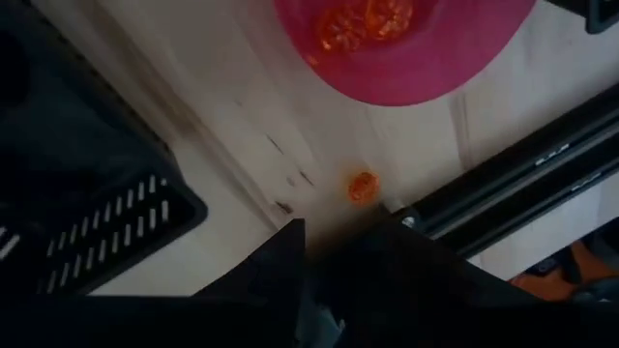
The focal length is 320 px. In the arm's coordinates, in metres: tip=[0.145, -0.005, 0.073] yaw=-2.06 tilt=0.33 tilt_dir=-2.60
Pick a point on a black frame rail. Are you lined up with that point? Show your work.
Black frame rail: at (503, 184)
Where the gripper would land: (287, 135)
Offset right in the picture ~ 0.156 m
Offset up in the picture ~ -0.048 m
Picture right, in the arm's axes = (cos(yaw), sin(yaw)) = (cos(-2.06), sin(-2.06)) = (-0.470, -0.883)
Picture up, in the arm's axes = (-sin(yaw), cos(yaw)) = (0.883, -0.470)
Move = offset right * picture right + offset up * picture up = 0.156 * (-0.470, -0.883) + (-0.048) * (0.883, -0.470) = (-0.116, -0.115) m
New position = tip + move = (0.145, -0.005) + (-0.116, -0.115) = (0.029, -0.120) m
Length of the move = sqrt((-0.116)**2 + (-0.115)**2) = 0.163 m
Lined up (within 0.02 m)? 0.163 >= 0.02, so no
